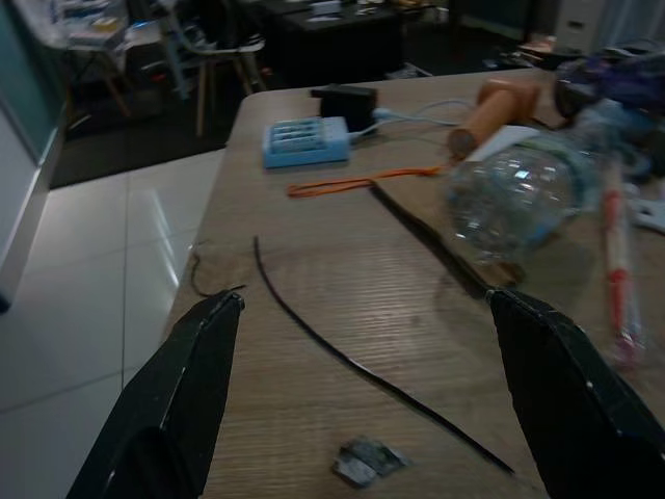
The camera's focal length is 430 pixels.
Input: In this picture, how far from the camera is pixel (447, 341) (inches)?
Output: roughly 9.1 in
Input: Estimate the camera's range to the small grey scrap at (365, 462). Answer in inches.
Output: roughly 7.2 in
Input: i need the depth for pixel (222, 355)
Answer in inches.
Output: roughly 3.7 in
Input: Compute the depth of pixel (240, 273) in camera coordinates. Answer in inches.
Output: roughly 11.3 in
Input: Tell me by how much pixel (607, 161) is farther from the camera than pixel (453, 480). Answer in inches.
Output: roughly 6.8 in
